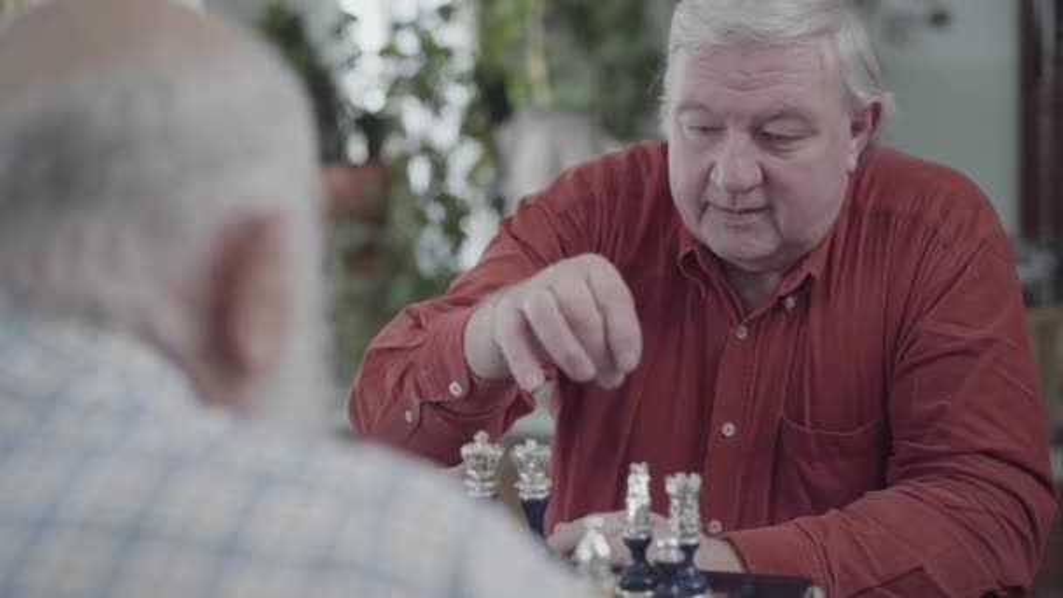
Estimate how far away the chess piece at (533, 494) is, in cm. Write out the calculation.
Opposite edges: (532, 439), (534, 532)
Actual size ≈ 6.7 cm
Size in the image = √((534 - 532)² + (532 - 439)²) = 93 px
Focal length ≈ 2440 px
Distance from the camera = focal length × actual size / size in the image = 2440 × 6.7 / 93 = 175.8 cm
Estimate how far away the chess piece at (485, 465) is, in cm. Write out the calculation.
Opposite edges: (484, 431), (475, 497)
Actual size ≈ 4.9 cm
Size in the image = √((484 - 475)² + (497 - 431)²) = 67 px
Distance from the camera = focal length × actual size / size in the image = 2440 × 4.9 / 67 = 178.4 cm
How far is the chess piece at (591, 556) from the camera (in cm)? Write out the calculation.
Opposite edges: (591, 516), (603, 597)
Actual size ≈ 5.4 cm
Size in the image = √((603 - 591)² + (597 - 516)²) = 82 px
Distance from the camera = focal length × actual size / size in the image = 2440 × 5.4 / 82 = 160.7 cm
